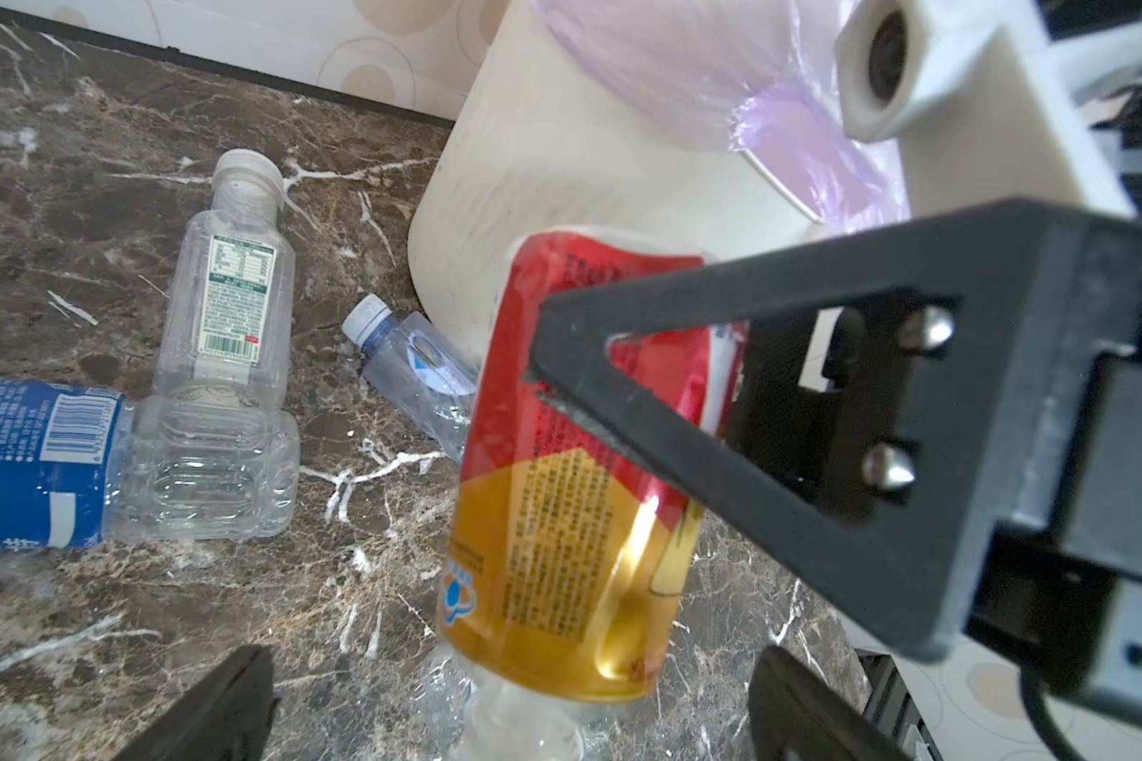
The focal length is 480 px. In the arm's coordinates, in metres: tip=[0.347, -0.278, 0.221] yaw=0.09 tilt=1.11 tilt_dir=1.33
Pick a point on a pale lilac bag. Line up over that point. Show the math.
Pale lilac bag: pixel (710, 47)
Going straight down, the gripper lands at: (486, 680)
Error right in the image ≈ 0.060 m
Error up in the image ≈ 0.203 m
Image right, in the arm's axes = (cos(yaw), sin(yaw)) = (cos(0.09), sin(0.09)) = (0.996, 0.090)
Image up, in the arm's axes = (-sin(yaw), cos(yaw)) = (-0.090, 0.996)
Move = error right × image right + error up × image up = 0.060 × (0.996, 0.090) + 0.203 × (-0.090, 0.996) = (0.041, 0.208) m
New position = tip + move = (0.347, -0.278) + (0.041, 0.208) = (0.388, -0.070) m
Length of the move = √(0.041² + 0.208²) = 0.212 m
Lined up before the move (within 0.02 m)? 0.212 ≥ 0.02, so no
